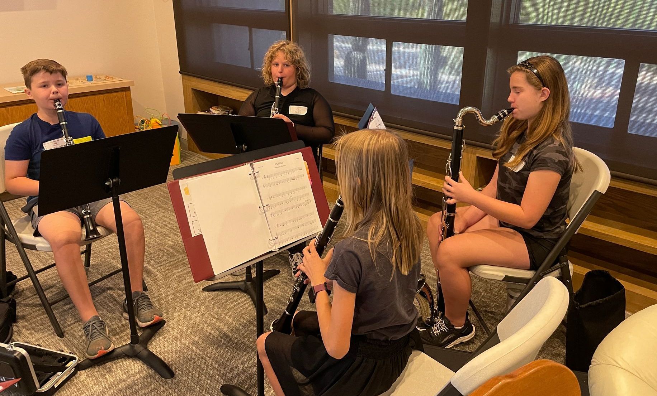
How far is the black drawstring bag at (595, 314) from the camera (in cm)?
186.8
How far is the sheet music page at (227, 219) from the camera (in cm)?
156.2
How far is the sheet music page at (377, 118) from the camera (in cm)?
226.4
